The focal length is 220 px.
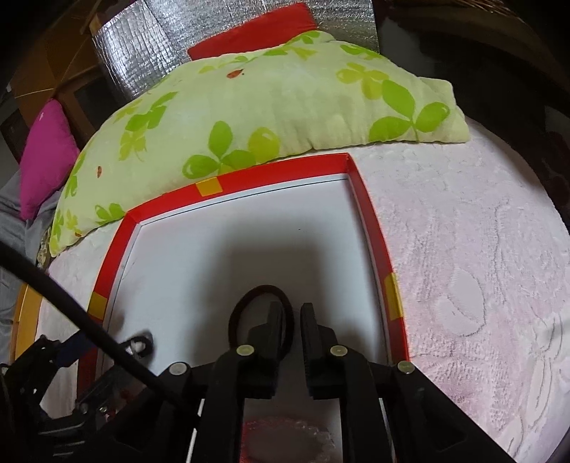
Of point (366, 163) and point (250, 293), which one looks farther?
point (366, 163)

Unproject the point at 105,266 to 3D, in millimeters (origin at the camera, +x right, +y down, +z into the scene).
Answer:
(-205, 17, 181)

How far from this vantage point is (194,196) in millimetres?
210

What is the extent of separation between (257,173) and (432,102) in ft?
0.724

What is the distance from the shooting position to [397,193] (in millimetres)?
181

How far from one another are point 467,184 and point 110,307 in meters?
0.410

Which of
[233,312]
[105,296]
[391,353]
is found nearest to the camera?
[391,353]

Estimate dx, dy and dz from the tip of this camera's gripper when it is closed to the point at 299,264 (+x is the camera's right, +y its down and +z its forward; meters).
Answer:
(0.006, -0.027, 0.027)

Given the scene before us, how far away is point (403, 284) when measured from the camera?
5.41 inches

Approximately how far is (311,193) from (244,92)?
138 millimetres

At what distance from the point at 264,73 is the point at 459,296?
27.8 cm

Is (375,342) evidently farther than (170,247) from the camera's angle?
No

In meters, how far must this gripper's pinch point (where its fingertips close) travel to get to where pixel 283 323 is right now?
0.010

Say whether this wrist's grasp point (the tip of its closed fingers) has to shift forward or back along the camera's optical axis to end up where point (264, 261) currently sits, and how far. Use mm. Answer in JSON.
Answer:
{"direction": "forward", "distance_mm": 34}

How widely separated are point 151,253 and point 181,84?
0.893 feet

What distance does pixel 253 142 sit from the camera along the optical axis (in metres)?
0.217

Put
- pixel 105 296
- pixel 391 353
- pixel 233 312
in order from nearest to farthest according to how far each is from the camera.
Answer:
1. pixel 391 353
2. pixel 233 312
3. pixel 105 296

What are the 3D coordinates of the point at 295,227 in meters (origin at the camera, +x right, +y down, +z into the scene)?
(0.005, -0.019, 0.174)

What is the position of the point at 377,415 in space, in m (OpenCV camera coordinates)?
(0.025, 0.047, 0.046)

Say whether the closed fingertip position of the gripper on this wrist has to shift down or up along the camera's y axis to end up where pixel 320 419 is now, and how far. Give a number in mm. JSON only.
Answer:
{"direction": "down", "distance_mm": 60}

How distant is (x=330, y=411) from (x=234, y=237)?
0.496 feet

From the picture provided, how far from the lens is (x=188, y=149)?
0.217 m

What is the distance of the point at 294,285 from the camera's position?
0.148m

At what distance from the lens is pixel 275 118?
201mm

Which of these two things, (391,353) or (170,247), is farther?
(170,247)

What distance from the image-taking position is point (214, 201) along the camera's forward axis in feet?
0.694

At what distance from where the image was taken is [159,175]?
23.3 centimetres
